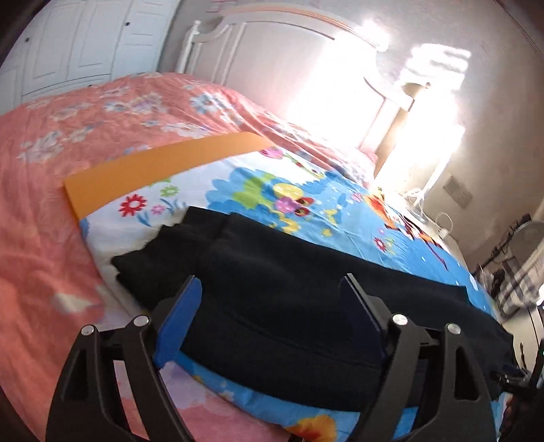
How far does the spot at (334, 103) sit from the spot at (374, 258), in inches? 31.2 inches
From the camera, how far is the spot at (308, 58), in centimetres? 76.8 centimetres
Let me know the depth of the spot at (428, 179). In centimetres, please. 76.0 centimetres
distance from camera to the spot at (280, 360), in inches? 6.0 inches
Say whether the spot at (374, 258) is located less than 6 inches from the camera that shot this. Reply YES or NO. NO
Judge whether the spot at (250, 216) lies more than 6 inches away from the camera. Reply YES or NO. YES
